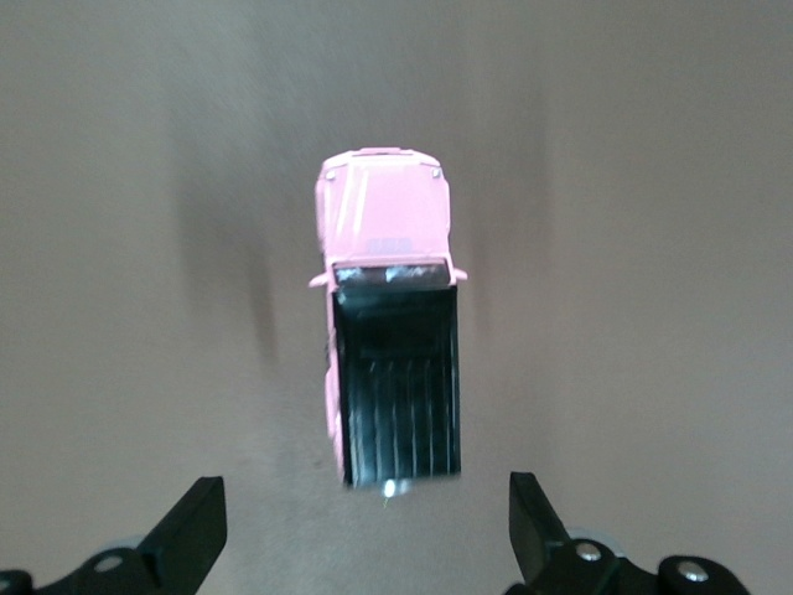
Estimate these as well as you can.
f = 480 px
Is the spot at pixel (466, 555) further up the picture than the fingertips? no
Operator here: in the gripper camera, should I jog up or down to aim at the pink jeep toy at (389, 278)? up
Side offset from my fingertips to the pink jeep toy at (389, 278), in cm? right: 0.7
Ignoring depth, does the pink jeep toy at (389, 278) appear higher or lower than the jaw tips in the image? higher
